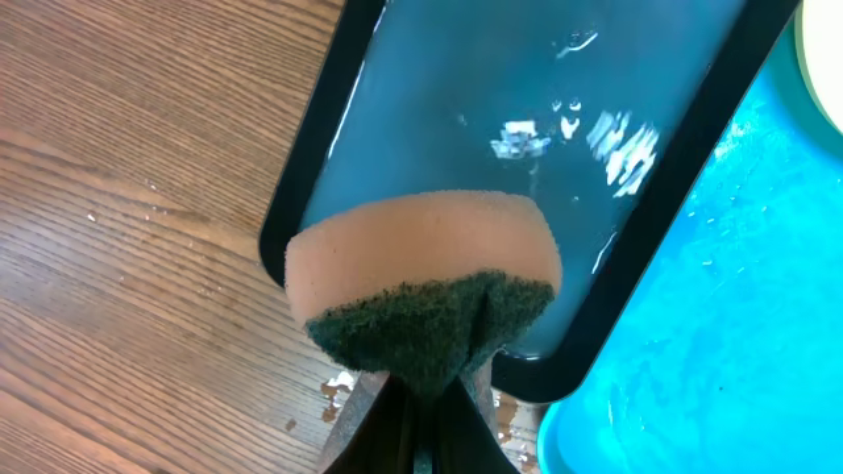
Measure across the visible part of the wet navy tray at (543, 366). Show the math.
Real span ≈ 18.6 cm
Edges: (332, 43), (677, 208)
Span in the image = √((677 − 332)² + (208 − 43)²) = 382 px
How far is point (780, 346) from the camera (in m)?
0.239
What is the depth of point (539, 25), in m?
0.227
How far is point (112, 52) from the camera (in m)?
0.266
